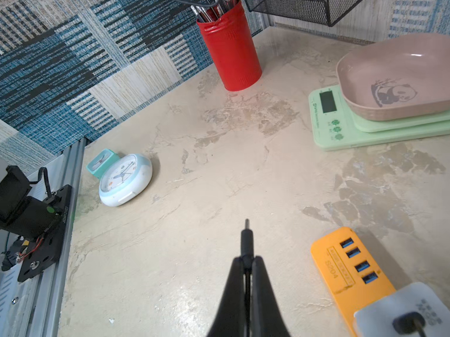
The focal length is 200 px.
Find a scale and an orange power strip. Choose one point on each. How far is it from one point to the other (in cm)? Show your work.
Scale: at (340, 129), depth ≈ 29.8 cm
Orange power strip: at (358, 284), depth ≈ 17.7 cm
Gap across the image ≈ 15.0 cm
Depth gap = 29.8 - 17.7 = 12.1 cm
Total distance = sqrt(gap across the image^2 + depth gap^2) = sqrt(15.0^2 + 12.1^2) = 19.3 cm
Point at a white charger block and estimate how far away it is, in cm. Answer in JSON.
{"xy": [415, 298], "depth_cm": 12.4}
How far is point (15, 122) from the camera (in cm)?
55.7
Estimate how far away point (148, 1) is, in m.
0.559
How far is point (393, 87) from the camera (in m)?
0.291
